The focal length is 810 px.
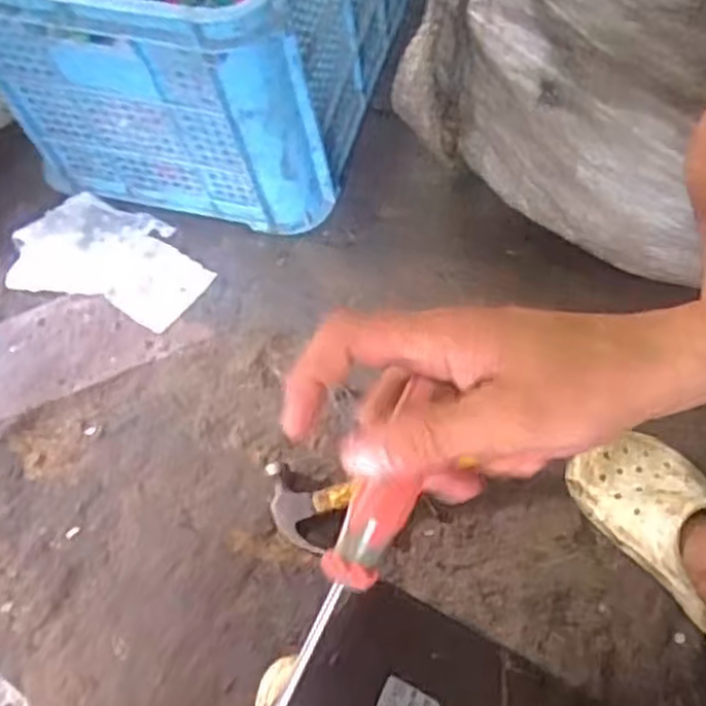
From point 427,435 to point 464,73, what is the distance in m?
0.62

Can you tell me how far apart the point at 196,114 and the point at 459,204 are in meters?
0.30

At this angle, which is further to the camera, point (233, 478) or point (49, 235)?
point (49, 235)

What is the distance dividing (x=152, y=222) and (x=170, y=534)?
0.37 meters

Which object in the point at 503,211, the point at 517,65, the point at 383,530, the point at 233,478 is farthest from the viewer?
the point at 503,211

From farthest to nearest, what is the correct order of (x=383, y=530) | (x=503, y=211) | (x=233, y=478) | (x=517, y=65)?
(x=503, y=211), (x=233, y=478), (x=517, y=65), (x=383, y=530)

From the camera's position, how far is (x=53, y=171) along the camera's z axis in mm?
973

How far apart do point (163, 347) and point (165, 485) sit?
0.15m

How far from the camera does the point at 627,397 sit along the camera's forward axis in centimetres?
29.0

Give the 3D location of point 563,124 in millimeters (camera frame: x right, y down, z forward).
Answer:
(194, -208, 721)

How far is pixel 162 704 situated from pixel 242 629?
87mm

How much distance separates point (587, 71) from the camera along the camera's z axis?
0.66 metres

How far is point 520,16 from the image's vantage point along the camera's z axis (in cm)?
68.9

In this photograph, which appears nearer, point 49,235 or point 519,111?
point 519,111

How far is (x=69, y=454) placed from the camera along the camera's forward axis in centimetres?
85.5

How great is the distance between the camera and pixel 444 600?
0.73 m

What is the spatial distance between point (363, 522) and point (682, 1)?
421 mm

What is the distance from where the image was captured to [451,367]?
0.990 feet

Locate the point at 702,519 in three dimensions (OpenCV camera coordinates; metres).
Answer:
(0.304, 0.145, 0.662)

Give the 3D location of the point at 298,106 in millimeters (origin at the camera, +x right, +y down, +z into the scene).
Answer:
(-47, -240, 815)

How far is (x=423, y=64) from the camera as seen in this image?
67.6 centimetres

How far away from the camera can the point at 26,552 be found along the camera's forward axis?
0.81 metres
